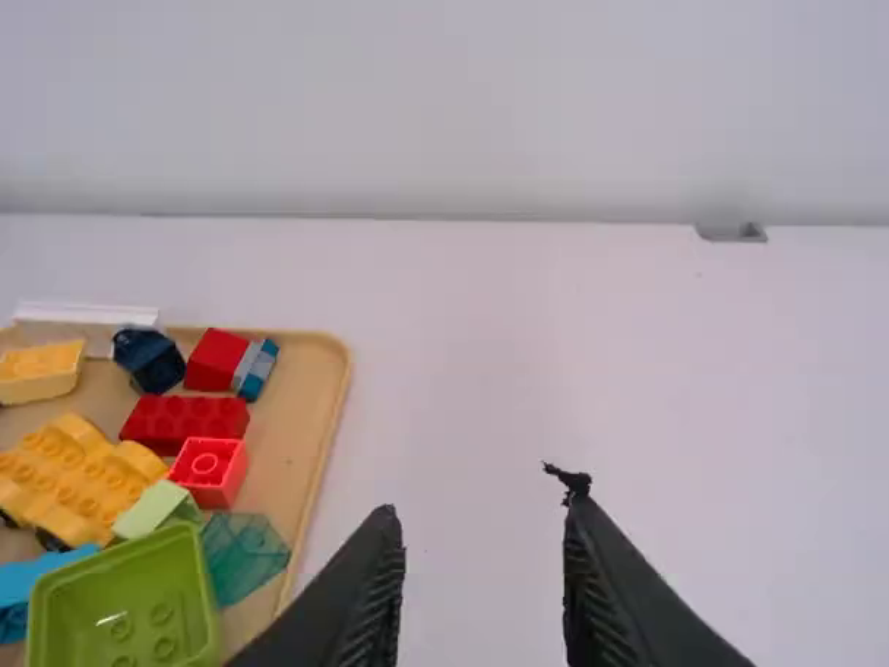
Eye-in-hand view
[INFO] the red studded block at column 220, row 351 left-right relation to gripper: left
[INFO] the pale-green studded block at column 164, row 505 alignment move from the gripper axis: 0.16 m to the left, 0.13 m down
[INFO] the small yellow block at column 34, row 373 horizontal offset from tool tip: 0.28 m to the left
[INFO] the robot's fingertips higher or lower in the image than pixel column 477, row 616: higher
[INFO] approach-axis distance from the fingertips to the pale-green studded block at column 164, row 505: 0.14 m
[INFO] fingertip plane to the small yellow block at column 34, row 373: 0.24 m
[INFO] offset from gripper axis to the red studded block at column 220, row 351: 0.17 m to the left, 0.11 m down
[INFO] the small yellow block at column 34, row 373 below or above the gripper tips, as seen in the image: above
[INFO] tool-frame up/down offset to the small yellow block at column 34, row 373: 0.12 m down
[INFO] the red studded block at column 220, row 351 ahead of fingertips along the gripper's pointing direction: 0.26 m
